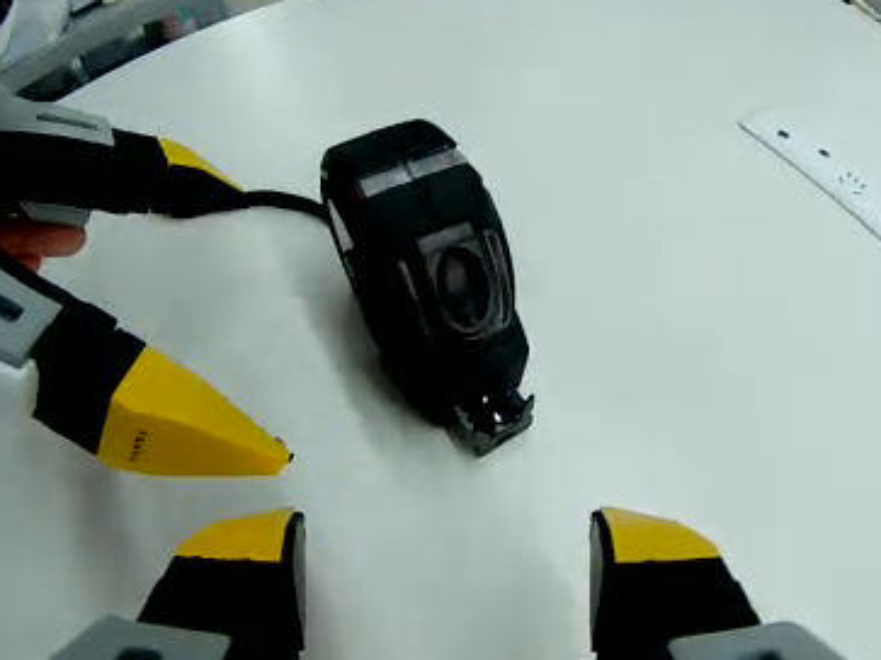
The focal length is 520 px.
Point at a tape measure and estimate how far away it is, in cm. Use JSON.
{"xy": [433, 270], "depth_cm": 14.5}
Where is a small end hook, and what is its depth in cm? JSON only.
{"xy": [491, 416], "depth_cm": 16.9}
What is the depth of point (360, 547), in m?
0.154
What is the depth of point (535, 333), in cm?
20.8
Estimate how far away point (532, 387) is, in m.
0.192
